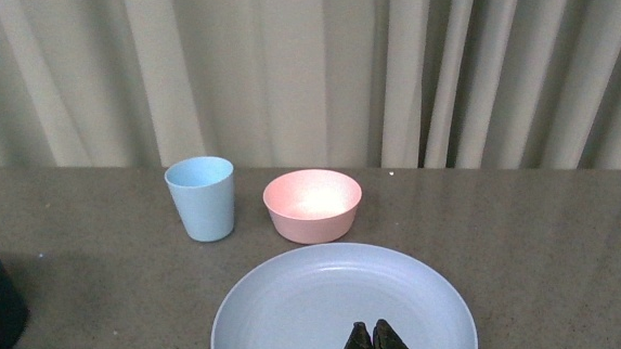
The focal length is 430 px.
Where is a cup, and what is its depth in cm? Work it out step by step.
Location: (203, 206)
Edges: (199, 157), (199, 241)
Size in pixels = 241 - 157 = 84 px
True size ≈ 10.4 cm
Depth = focal length * true size / size in pixels = 430 * 10.4 / 84 = 53.2 cm
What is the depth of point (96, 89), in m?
0.631
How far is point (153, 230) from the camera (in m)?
0.546
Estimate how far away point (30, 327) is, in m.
0.406
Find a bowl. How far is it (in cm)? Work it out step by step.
Location: (311, 204)
Edges: (267, 207), (357, 207)
Size in pixels = 357 - 267 = 90 px
True size ≈ 11.1 cm
Depth = focal length * true size / size in pixels = 430 * 11.1 / 90 = 53.0 cm
